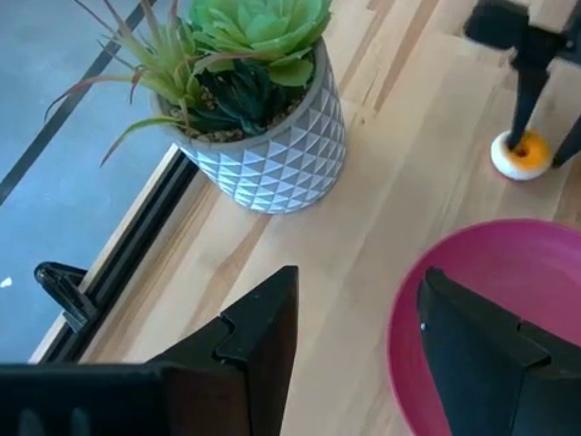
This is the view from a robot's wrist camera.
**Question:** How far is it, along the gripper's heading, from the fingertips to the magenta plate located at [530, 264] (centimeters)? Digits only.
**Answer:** 18.7

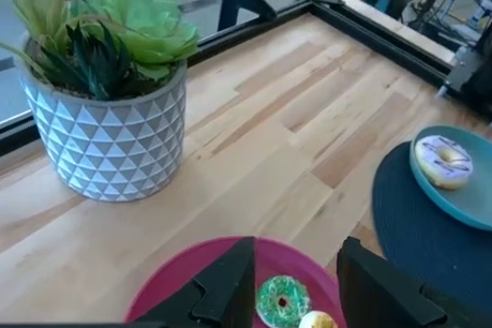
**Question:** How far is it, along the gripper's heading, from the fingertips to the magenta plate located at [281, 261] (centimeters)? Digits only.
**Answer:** 19.7

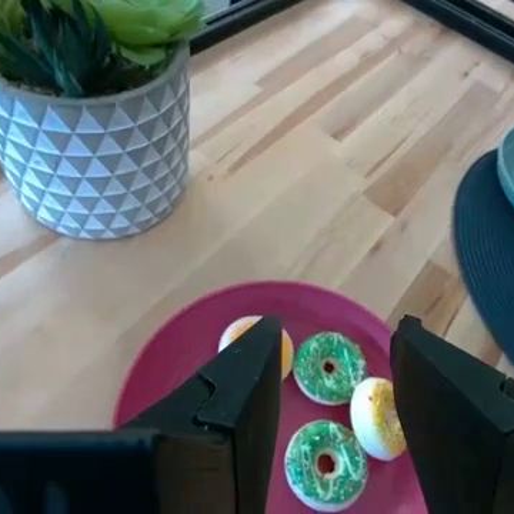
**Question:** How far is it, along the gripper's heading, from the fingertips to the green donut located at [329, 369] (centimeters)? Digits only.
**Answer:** 17.3

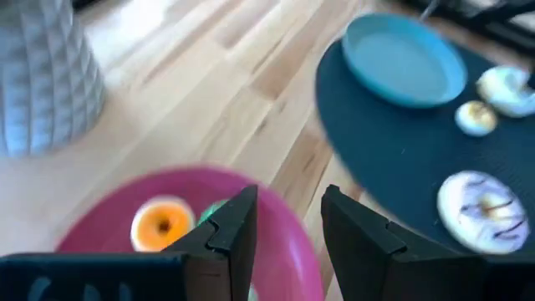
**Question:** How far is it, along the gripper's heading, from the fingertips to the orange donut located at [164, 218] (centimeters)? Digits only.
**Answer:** 9.5

